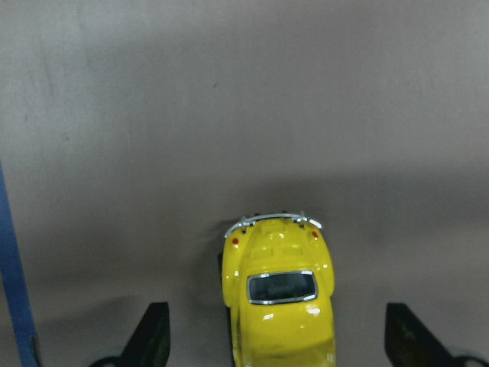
<question>From fingertips to the yellow beetle car, what's the distance?
a) 3 centimeters
b) 2 centimeters
c) 1 centimeter</question>
<answer>a</answer>
